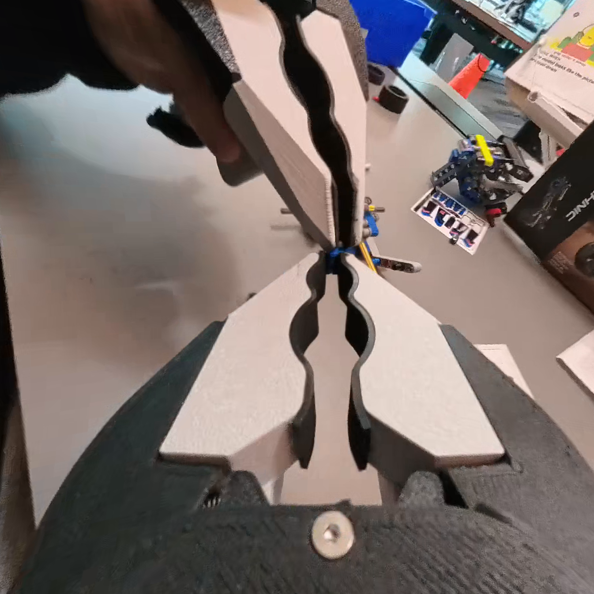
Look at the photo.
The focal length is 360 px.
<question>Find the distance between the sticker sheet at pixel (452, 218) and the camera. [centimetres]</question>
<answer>About 37.4 cm.</answer>
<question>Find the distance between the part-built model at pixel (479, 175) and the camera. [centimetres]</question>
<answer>About 38.3 cm.</answer>
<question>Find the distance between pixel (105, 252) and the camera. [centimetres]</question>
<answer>About 21.7 cm.</answer>
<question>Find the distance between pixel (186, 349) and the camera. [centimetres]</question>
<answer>About 9.0 cm.</answer>
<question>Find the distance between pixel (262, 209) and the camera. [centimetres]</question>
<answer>About 28.3 cm.</answer>
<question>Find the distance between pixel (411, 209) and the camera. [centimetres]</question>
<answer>About 35.9 cm.</answer>
